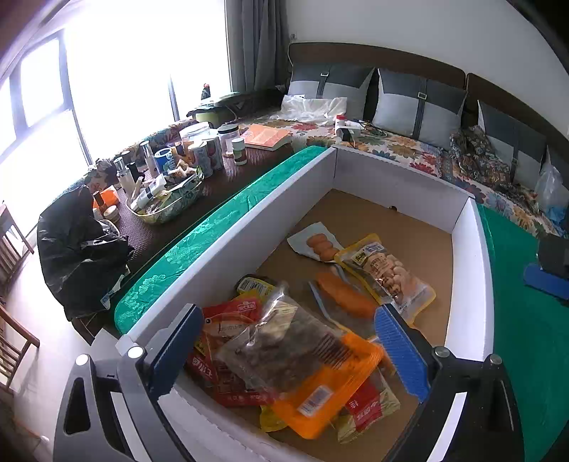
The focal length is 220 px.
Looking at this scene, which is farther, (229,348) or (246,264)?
(246,264)

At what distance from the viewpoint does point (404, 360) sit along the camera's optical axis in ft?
0.235

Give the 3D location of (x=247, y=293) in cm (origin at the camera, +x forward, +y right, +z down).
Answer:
(26.5, -4.9, 6.1)

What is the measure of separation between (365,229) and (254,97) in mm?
1412

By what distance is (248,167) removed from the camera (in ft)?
2.383

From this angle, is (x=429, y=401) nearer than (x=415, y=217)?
Yes

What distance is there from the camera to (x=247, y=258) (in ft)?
0.947

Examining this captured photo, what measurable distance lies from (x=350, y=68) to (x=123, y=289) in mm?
1576

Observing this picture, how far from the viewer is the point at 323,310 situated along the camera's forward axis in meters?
0.256

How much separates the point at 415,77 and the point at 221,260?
4.745 ft

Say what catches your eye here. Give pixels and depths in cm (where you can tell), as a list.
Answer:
- orange sausage pack (345, 295): 26.7 cm
- black plastic bag (78, 249)
- white pouch (316, 242): 35.3 cm
- orange-edged clear pack (302, 370)
- yellow-edged peanut bag (387, 274): 29.9 cm
- dark table (220, 185): 64.8 cm

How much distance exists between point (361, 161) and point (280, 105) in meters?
1.349

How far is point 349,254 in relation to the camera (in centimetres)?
32.8

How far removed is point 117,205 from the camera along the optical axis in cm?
59.5

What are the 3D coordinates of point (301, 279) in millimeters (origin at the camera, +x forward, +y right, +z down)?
(304, 20, 49)

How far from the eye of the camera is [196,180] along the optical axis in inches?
21.73

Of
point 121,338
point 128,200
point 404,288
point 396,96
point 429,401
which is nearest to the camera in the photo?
point 429,401

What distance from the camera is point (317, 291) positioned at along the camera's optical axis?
11.03 inches
